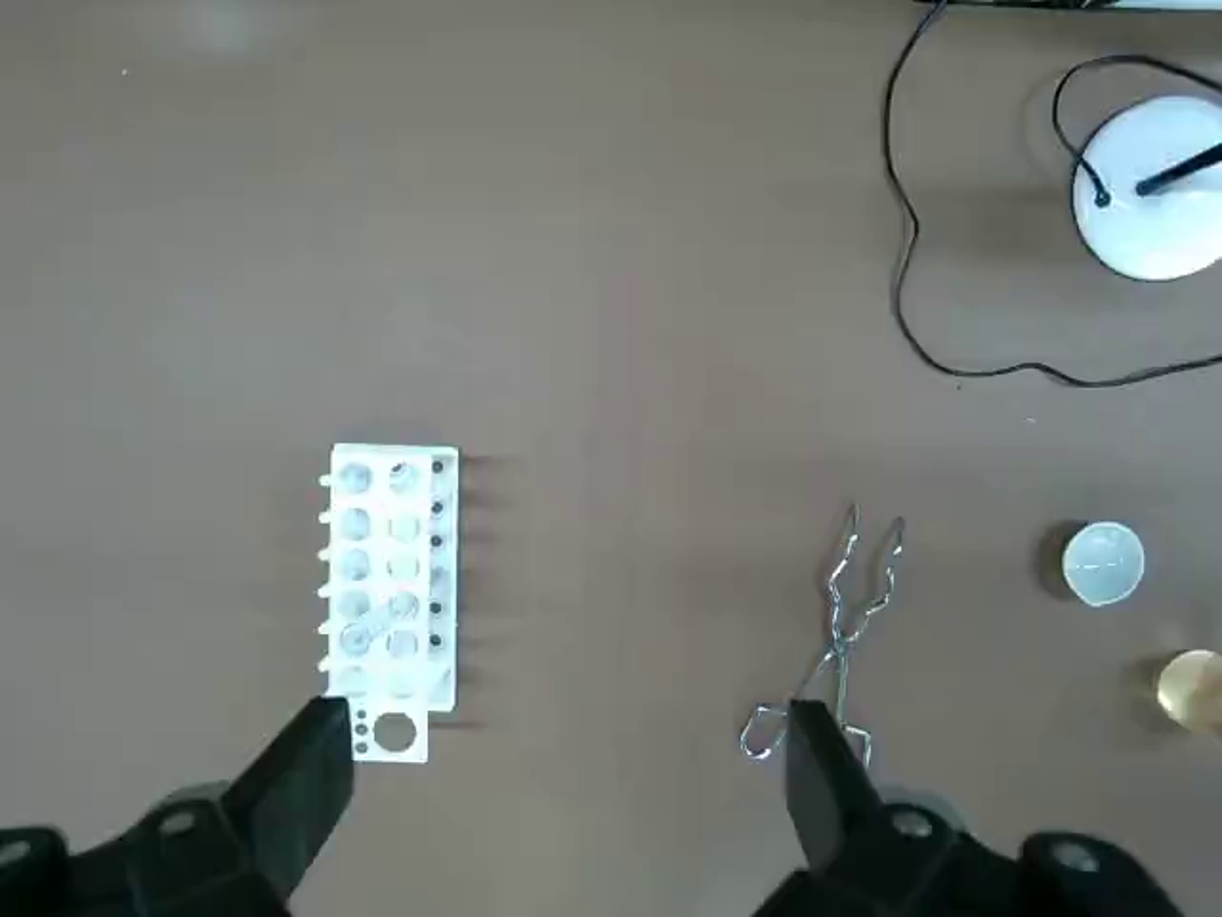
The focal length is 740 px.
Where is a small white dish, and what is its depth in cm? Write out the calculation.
Location: (1104, 554)
Edges: (1075, 533), (1133, 592)
Apparent span = √((1133 − 1075)² + (592 − 533)²) = 83 px
Actual span ≈ 6.9 cm
Depth = focal length × actual span ÷ apparent span = 740 × 6.9 ÷ 83 = 61.5 cm
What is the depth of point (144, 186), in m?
0.585
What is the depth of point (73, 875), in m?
0.094
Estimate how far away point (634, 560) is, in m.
0.612
